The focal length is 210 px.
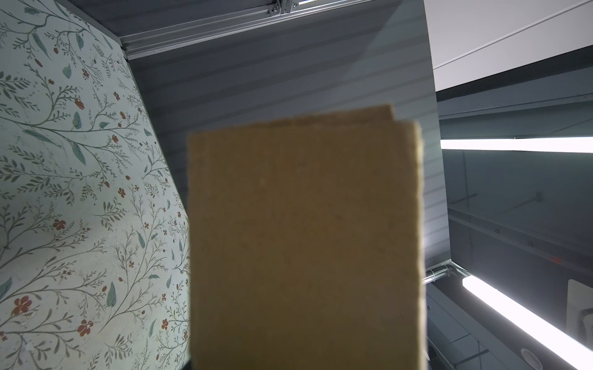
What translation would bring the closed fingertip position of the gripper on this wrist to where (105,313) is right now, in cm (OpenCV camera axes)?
(-26.9, 11.8, 19.8)

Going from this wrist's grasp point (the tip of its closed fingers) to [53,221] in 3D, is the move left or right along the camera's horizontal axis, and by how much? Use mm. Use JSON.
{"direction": "left", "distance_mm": 303}

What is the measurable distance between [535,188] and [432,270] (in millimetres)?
2191

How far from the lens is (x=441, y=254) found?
2.883ft

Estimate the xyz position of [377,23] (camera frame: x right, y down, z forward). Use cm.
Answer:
(26.8, -50.0, 68.7)

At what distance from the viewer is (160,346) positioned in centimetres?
37.4

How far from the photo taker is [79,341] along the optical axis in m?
0.25

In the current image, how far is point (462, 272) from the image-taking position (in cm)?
84.8

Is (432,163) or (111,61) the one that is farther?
(432,163)

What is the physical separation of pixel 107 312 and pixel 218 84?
22.77 inches

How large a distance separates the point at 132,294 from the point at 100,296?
59mm

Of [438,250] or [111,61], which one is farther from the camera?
[438,250]

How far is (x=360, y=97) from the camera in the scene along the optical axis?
0.72m

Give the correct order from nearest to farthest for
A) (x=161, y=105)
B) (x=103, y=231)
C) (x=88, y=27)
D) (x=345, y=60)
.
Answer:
(x=103, y=231)
(x=88, y=27)
(x=161, y=105)
(x=345, y=60)

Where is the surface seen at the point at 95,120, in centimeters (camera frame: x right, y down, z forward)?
(-36.1, -10.9, 37.2)

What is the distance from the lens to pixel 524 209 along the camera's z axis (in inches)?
86.24

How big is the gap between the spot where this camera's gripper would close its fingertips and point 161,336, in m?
0.43

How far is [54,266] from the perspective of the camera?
247mm

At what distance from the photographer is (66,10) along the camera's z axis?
37.5 centimetres

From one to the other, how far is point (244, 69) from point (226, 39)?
92mm

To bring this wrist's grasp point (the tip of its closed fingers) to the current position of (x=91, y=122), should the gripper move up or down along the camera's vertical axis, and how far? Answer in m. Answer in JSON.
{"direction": "up", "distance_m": 0.153}

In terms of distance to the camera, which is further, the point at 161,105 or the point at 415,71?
the point at 415,71

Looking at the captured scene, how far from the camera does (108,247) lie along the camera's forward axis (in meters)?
0.33

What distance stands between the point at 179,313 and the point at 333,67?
77.0 centimetres

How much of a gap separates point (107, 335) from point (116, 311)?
3.0 cm

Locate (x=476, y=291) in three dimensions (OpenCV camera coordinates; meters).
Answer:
(0.655, 0.363, 0.757)

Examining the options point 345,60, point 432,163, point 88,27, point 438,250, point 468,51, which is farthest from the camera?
point 468,51
